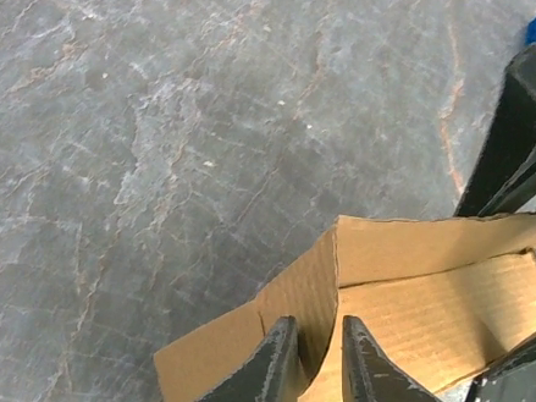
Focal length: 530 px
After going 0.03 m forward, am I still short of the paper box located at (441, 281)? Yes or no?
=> Yes
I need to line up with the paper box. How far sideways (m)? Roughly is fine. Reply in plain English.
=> Should be 0.05 m right.
